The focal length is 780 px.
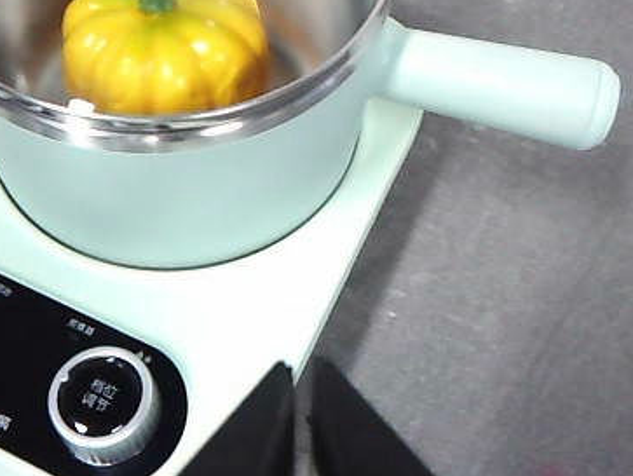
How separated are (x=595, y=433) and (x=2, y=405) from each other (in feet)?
0.762

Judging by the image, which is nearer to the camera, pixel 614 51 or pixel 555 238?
pixel 555 238

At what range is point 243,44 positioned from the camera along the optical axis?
287mm

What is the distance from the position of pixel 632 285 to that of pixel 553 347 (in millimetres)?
52

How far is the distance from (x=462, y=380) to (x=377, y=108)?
0.122m

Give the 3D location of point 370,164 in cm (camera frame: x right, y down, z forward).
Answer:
(2.2, -3.0, 32.4)

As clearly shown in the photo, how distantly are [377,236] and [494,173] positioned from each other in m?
0.071

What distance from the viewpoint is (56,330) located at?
0.279m

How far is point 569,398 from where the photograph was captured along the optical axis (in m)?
0.341

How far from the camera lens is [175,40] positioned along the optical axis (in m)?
0.281

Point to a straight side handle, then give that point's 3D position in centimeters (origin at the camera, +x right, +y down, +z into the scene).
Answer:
(504, 82), at (6.5, -5.3, 26.9)

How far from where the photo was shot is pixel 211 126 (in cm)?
22.7

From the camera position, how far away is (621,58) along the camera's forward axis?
0.434 meters

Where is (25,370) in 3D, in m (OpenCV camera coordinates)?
(-0.100, 0.045, 0.271)

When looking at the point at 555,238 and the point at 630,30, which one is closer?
the point at 555,238

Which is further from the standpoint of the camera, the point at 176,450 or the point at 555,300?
the point at 555,300

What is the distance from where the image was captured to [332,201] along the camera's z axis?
31.5 cm

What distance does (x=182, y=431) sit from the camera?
267 mm

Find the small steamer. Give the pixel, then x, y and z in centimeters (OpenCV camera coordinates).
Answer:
(180,176), at (-4.2, -1.9, 24.3)

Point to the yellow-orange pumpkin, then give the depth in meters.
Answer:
[164, 30], 0.282 meters
